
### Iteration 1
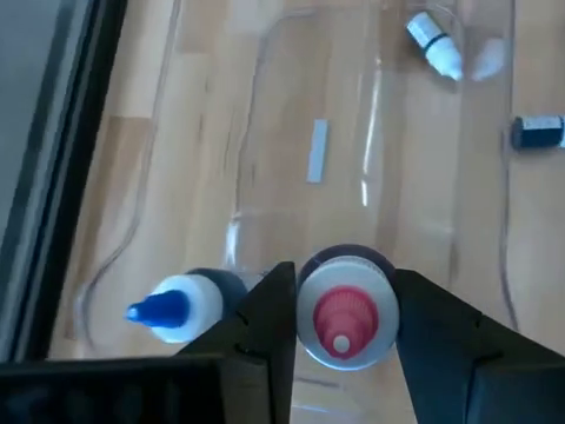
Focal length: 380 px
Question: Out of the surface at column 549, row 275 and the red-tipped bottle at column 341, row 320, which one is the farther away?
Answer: surface at column 549, row 275

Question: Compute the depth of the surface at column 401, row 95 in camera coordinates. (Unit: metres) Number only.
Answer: 0.245

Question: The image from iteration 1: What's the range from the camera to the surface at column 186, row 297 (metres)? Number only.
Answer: 0.153


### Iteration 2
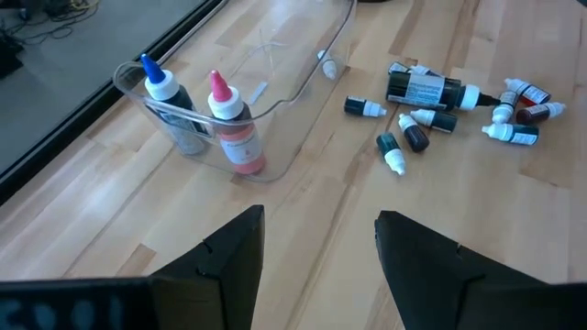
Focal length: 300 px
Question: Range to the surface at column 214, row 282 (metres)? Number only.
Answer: 0.056

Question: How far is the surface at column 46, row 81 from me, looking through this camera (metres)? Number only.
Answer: 2.006

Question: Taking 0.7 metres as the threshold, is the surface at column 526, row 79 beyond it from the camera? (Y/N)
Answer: N


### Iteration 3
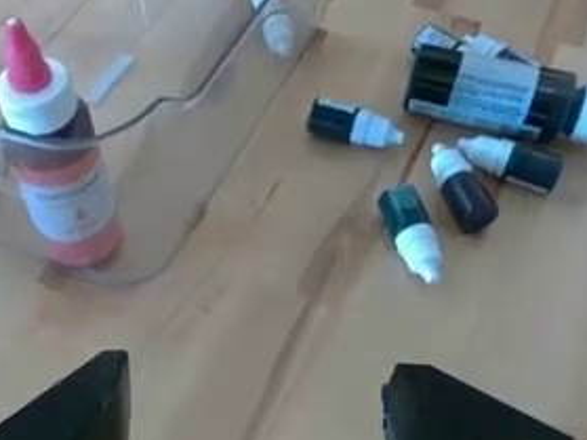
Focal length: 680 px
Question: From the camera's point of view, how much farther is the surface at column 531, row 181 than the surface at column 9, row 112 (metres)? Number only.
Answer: 0.105

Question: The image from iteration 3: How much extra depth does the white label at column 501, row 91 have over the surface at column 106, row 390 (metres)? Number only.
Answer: 0.263

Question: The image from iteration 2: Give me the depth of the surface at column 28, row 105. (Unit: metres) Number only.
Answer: 1.889

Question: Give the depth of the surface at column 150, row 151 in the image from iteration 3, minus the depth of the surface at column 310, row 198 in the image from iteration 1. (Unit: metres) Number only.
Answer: 0.102

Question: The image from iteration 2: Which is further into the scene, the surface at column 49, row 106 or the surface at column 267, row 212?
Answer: surface at column 49, row 106

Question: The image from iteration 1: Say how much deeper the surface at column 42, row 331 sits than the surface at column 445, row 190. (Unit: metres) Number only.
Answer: 0.067

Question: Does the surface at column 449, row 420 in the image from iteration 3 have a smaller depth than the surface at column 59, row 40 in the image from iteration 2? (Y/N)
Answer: Y

